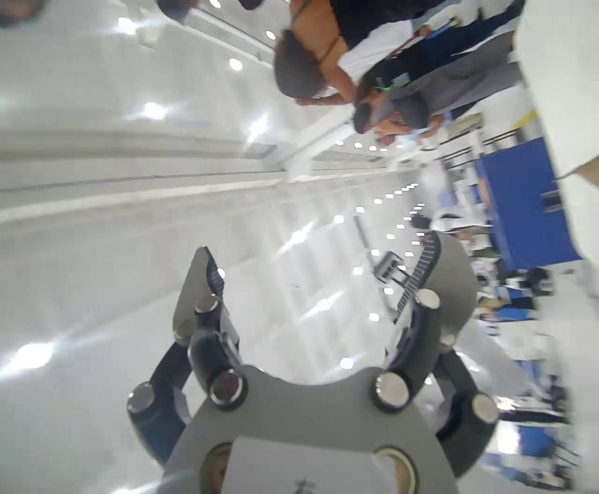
> Point x=542, y=439 and point x=499, y=178: which of them is farther from the lens?
point x=542, y=439
> Point x=548, y=77 and point x=529, y=249: which of them is farther from the lens?
point x=529, y=249
> Point x=256, y=405 and point x=184, y=359: which of them is farther from the lens?
point x=184, y=359
